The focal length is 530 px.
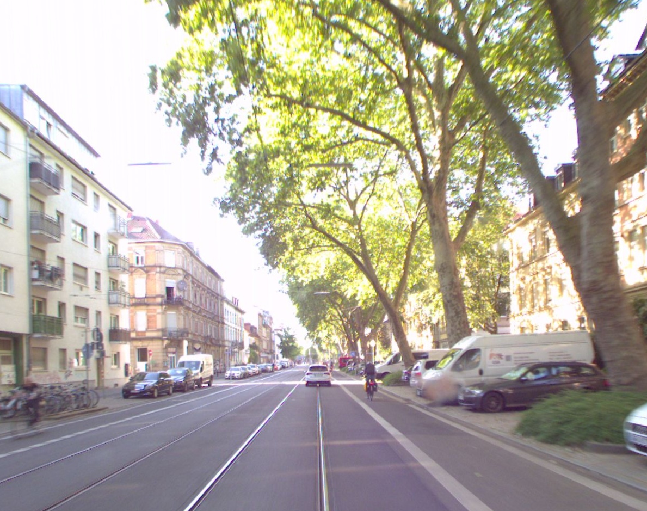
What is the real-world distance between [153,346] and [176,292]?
6.49 meters

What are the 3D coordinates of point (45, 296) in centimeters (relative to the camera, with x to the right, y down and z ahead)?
(-1561, 234, 2941)

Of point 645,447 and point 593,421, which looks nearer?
point 645,447

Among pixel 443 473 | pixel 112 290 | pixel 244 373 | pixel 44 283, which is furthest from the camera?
pixel 244 373

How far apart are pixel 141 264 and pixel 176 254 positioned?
3.80 m

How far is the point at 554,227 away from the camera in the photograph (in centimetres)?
1127

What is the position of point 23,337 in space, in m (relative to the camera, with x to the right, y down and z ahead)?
(-15.50, 4.17, 26.54)

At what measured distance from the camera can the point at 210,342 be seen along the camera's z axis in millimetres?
73087

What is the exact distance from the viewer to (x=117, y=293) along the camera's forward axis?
3842 centimetres

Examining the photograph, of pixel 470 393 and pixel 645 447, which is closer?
pixel 645 447

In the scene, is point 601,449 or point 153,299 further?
point 153,299

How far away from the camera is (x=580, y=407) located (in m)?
9.47

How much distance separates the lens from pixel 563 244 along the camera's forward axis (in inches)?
439

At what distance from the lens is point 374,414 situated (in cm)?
1498

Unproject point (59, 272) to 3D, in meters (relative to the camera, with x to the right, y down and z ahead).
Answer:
(-15.90, 1.15, 31.70)

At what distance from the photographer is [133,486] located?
20.7 feet

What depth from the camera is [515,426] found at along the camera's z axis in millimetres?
11247

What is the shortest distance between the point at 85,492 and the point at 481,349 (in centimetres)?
1470

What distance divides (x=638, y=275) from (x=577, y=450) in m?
22.3

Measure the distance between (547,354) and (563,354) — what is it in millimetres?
562

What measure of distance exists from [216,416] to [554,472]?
10606 mm

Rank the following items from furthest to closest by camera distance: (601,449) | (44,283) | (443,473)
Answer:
(44,283) → (601,449) → (443,473)

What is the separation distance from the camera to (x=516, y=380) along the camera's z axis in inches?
606
